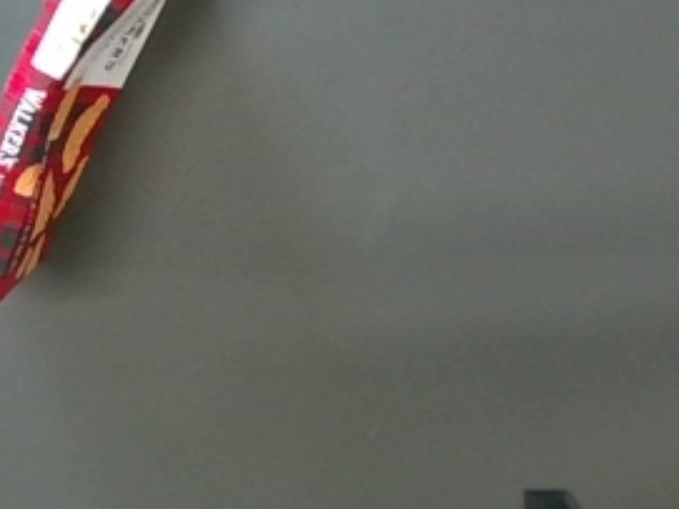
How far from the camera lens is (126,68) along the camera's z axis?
1.679ft

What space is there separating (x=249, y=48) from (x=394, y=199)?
120 mm

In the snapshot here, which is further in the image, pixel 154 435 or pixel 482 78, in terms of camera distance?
pixel 154 435

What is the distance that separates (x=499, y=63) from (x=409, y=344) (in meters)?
0.173

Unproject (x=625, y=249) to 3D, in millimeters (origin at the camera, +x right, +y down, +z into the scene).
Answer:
(167, -4, 578)

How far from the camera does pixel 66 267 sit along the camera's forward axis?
0.570 m

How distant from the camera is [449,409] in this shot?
1.962 ft

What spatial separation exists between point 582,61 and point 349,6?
13.7cm

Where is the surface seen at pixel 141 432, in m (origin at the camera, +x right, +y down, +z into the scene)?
(-0.120, 0.107, 0.594)

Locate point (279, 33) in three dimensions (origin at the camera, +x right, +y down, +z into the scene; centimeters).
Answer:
(-3.4, -12.5, 54.2)

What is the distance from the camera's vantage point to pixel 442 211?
56.9cm

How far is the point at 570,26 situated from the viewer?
0.548 metres

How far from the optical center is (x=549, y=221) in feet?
1.880

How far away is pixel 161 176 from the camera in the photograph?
1.837ft

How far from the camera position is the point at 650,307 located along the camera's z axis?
1.923 feet

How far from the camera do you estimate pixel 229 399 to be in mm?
591

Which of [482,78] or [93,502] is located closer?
[482,78]

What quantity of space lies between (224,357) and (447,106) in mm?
198

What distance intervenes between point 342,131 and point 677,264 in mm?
213

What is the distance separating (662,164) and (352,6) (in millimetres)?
202
